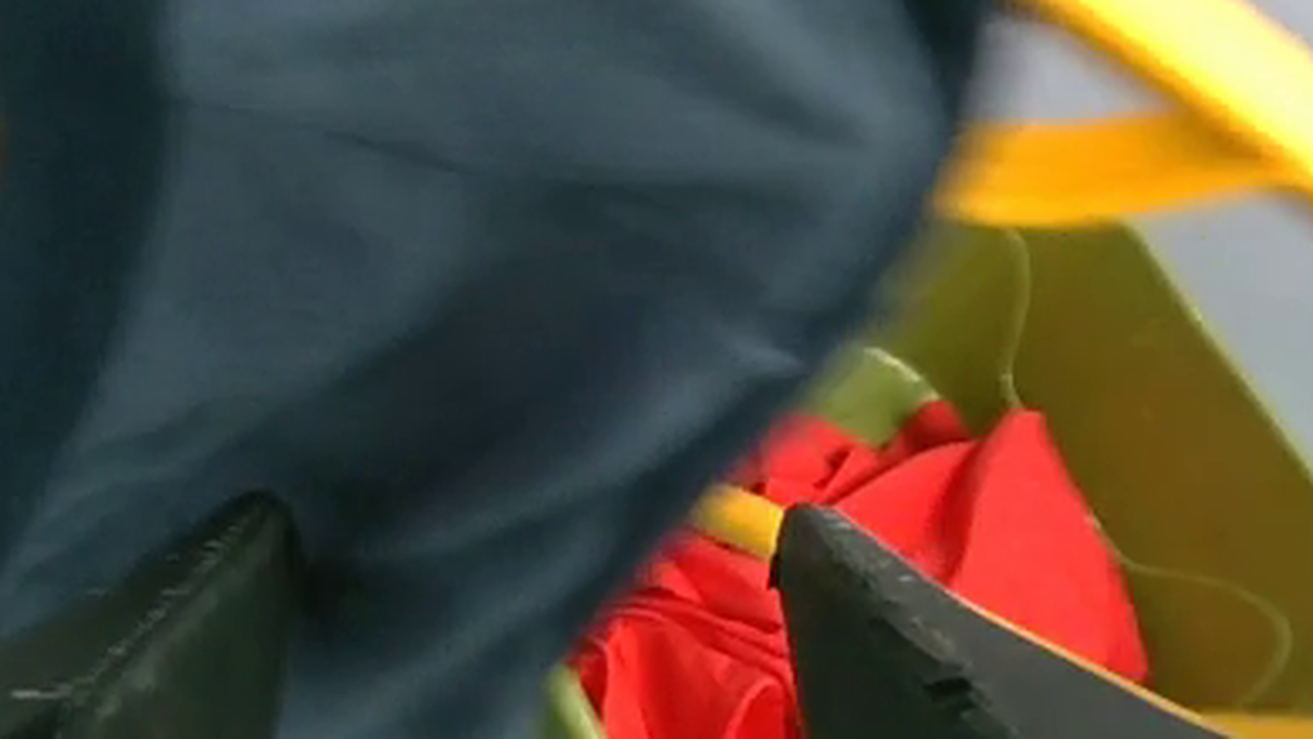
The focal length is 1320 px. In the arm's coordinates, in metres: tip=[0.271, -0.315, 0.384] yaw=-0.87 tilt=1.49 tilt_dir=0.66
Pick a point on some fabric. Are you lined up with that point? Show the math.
Fabric: pixel (376, 86)
Going straight down, the gripper lands at: (541, 530)
Offset right in the image ≈ -0.037 m
Offset up in the image ≈ -0.002 m
Image right, in the arm's axes = (cos(yaw), sin(yaw)) = (cos(-0.87), sin(-0.87)) = (0.645, -0.764)
Image up, in the arm's axes = (-sin(yaw), cos(yaw)) = (0.764, 0.645)
Move = offset right × image right + offset up × image up = -0.037 × (0.645, -0.764) + (-0.002) × (0.764, 0.645) = (-0.025, 0.027) m
Goal = tip + move = (0.271, -0.315) + (-0.025, 0.027) = (0.246, -0.288) m
Distance to move = √((-0.025)² + 0.027²) = 0.037 m
Lined up (within 0.02 m)? 0.037 ≥ 0.02, so no
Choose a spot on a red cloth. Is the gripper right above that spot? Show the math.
Red cloth: pixel (683, 669)
Going straight down, the gripper lands at: (541, 530)
Offset right in the image ≈ 0.170 m
Offset up in the image ≈ 0.113 m (as if seen from straight overhead; perspective puts the point's pixel below the landing spot)
Image right, in the arm's axes = (cos(yaw), sin(yaw)) = (cos(-0.87), sin(-0.87)) = (0.645, -0.764)
Image up, in the arm's axes = (-sin(yaw), cos(yaw)) = (0.764, 0.645)
Move = offset right × image right + offset up × image up = 0.170 × (0.645, -0.764) + 0.113 × (0.764, 0.645) = (0.196, -0.057) m
Goal = tip + move = (0.271, -0.315) + (0.196, -0.057) = (0.467, -0.372) m
Distance to move = √(0.196² + (-0.057)²) = 0.204 m
Lined up (within 0.02 m)? 0.204 ≥ 0.02, so no
